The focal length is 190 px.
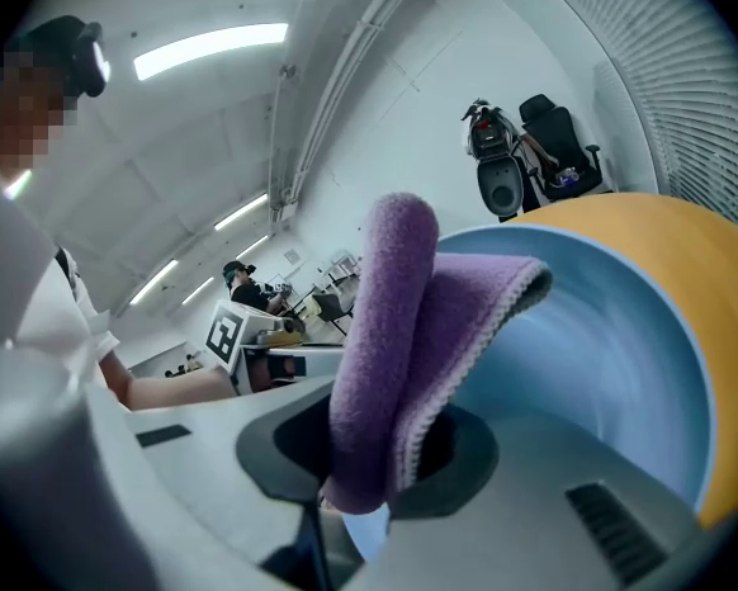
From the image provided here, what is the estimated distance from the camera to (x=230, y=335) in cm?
17.9

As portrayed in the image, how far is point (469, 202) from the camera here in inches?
86.26

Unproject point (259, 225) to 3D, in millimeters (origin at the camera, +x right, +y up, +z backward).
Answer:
(-3633, 2279, -5585)

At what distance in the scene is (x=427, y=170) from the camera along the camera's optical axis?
226.7cm

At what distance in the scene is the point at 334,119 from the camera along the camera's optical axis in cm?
255.9

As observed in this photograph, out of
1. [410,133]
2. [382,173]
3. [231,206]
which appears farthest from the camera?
[231,206]

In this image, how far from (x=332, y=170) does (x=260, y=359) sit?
14.182 feet

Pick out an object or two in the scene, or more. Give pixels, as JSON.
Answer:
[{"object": "cloth", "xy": [396, 334]}, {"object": "blue plate", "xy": [619, 358]}]

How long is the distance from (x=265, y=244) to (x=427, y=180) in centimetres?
584.6

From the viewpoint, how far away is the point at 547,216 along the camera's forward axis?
44.7 centimetres

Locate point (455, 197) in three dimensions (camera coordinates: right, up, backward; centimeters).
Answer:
(118.7, 133.7, -227.6)

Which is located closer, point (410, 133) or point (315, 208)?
point (410, 133)

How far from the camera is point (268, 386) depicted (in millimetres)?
180

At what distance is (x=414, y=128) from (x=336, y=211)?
2.89 m

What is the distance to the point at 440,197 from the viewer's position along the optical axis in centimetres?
243.6

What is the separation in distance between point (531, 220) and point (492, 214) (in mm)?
2056

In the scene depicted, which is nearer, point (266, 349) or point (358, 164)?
point (266, 349)

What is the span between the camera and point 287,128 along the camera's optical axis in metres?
2.77
